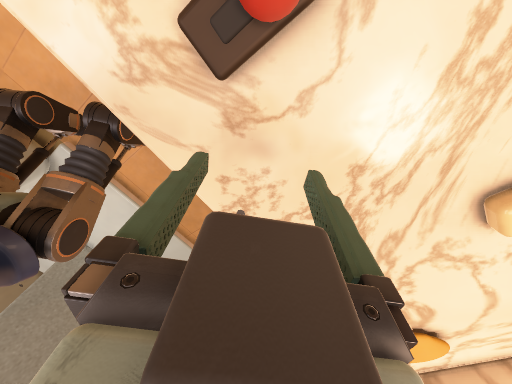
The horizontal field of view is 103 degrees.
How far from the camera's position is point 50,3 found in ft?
0.498

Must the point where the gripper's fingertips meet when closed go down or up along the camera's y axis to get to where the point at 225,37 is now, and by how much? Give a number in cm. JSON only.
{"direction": "up", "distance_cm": 9.0}

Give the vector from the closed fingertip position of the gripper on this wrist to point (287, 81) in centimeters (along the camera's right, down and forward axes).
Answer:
(2.5, -7.6, 0.5)

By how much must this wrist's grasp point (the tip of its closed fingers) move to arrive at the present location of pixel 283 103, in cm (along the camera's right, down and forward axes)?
(2.3, -6.1, 1.4)

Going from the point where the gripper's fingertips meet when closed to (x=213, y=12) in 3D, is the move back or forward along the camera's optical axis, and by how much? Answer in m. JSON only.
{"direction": "back", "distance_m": 0.030}

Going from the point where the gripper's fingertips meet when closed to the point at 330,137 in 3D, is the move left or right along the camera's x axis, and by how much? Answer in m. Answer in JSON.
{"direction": "right", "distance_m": 0.071}

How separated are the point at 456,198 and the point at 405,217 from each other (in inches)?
2.09

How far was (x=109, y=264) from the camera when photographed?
6.6 cm

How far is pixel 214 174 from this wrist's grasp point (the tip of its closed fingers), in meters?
0.072

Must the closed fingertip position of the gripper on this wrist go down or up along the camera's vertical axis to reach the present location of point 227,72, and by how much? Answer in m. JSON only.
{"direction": "up", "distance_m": 0.074}

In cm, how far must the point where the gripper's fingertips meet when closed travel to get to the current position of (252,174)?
5.3

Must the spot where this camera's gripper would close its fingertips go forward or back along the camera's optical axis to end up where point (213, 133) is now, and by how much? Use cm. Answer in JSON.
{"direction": "forward", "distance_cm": 3.1}

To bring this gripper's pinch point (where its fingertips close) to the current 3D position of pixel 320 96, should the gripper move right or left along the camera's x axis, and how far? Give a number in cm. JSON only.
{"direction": "right", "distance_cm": 5.5}

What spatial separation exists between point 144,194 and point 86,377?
4.827 ft

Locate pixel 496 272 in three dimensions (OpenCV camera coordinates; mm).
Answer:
(340, 114, 287)

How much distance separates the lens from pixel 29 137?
650 millimetres

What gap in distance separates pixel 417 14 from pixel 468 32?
0.140 ft

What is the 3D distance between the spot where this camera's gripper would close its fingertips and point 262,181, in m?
0.057

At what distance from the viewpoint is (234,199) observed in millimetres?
238

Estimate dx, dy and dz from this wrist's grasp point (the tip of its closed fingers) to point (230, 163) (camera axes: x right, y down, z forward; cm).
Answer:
(-2.8, -1.2, 4.7)
